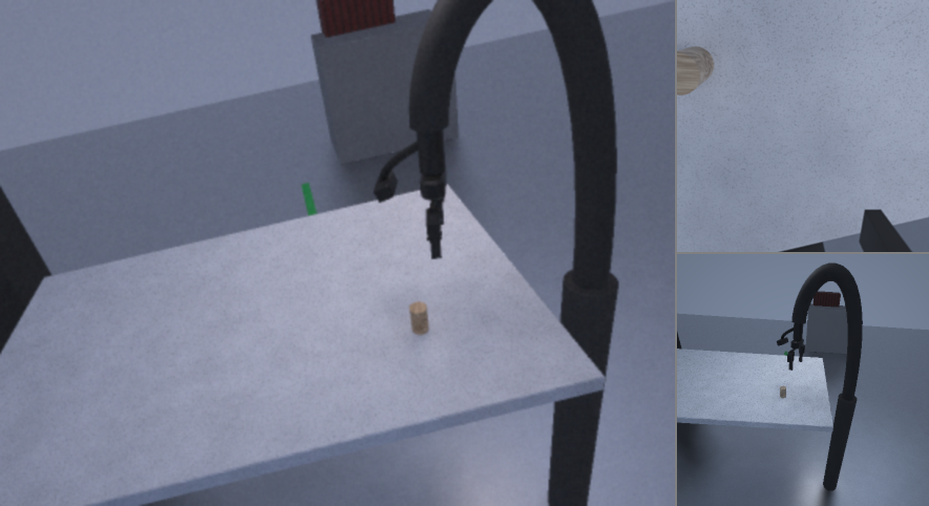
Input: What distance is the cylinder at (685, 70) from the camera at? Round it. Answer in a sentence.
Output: The camera is separated from the cylinder at (685, 70) by 18 cm.
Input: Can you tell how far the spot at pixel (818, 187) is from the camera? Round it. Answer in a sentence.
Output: The estimated depth of the spot at pixel (818, 187) from the camera is 28 cm.
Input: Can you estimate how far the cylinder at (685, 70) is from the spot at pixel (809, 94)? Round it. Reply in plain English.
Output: Straight-line distance, the spot at pixel (809, 94) to the cylinder at (685, 70): 11 cm.
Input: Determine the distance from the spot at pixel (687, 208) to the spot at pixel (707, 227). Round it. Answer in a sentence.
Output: The direct distance between the spot at pixel (687, 208) and the spot at pixel (707, 227) works out to 3 cm.
